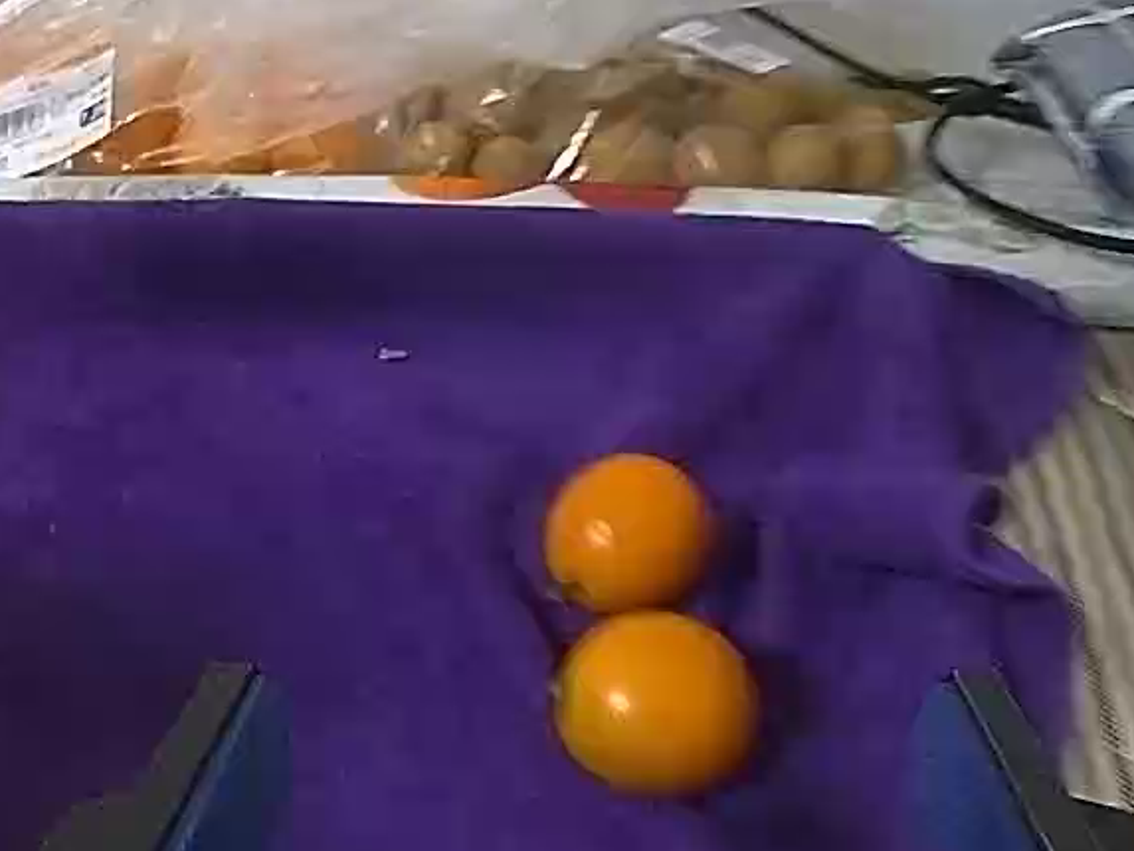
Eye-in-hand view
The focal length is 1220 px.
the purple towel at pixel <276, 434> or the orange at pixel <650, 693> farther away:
purple towel
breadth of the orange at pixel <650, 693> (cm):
3.5
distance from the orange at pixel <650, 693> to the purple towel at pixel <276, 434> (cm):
12.7
